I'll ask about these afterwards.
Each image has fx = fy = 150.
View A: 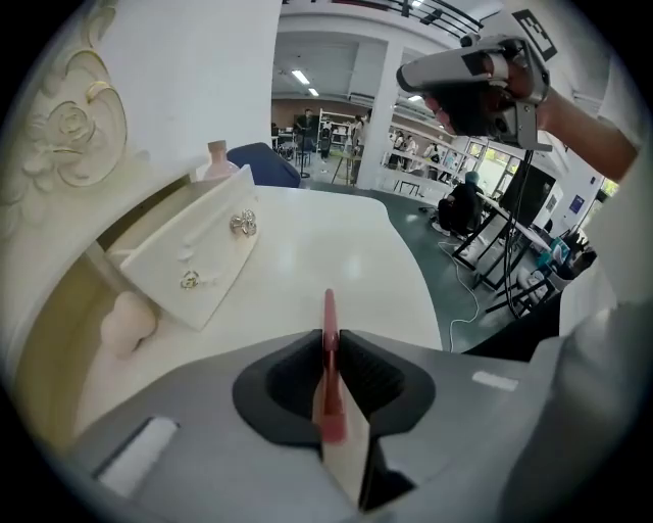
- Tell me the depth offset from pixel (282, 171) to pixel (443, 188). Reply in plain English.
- By about 181.5 centimeters.
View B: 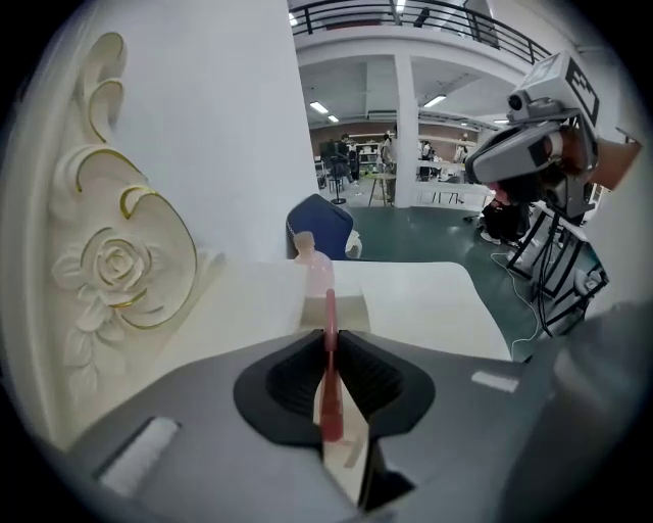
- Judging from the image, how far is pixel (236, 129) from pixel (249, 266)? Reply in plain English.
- roughly 27.8 centimeters
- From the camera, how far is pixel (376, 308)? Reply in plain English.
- Somewhere near 23.0 centimeters.
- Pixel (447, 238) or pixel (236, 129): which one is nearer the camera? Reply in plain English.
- Pixel (236, 129), I think.
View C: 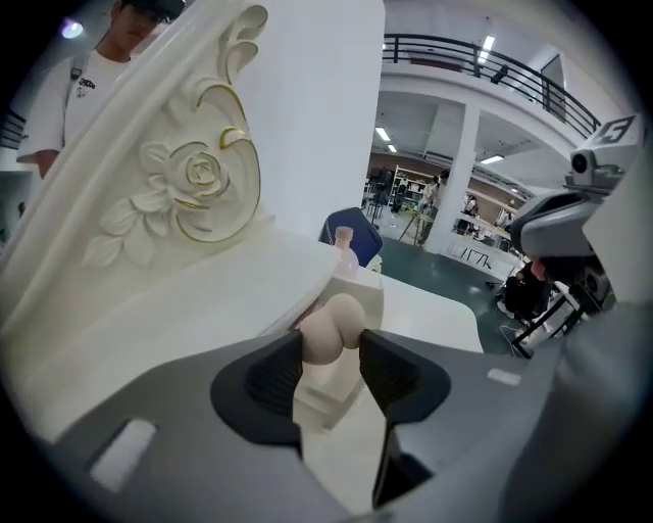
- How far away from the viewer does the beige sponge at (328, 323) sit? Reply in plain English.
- Close to 8.9 centimeters.
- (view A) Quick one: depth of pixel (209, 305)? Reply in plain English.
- About 10.4 centimeters.
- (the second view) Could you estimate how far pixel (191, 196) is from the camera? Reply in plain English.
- Maybe 16.9 centimeters.
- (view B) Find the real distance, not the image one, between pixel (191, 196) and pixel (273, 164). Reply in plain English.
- They're about 25.9 centimeters apart.
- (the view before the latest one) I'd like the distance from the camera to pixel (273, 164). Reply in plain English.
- Around 36.3 centimeters.
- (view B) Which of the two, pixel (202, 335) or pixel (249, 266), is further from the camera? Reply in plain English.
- Pixel (249, 266) lies farther out.
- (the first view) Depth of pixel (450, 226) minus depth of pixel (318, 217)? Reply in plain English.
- Close to 148.2 centimeters.
